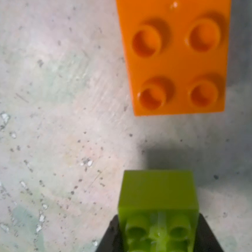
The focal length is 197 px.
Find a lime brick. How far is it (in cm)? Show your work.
Position in the image: (158, 195)
Opposite edges: (119, 224), (196, 224)
Size in pixels = 196 - 119 = 77 px
Actual size ≈ 3.1 cm
Depth = focal length · actual size / size in pixels = 197 · 3.1 / 77 = 7.9 cm
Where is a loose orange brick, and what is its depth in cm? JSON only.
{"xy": [173, 19], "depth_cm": 5.4}
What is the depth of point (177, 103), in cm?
6.6
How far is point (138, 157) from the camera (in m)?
0.104
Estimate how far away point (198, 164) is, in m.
0.101
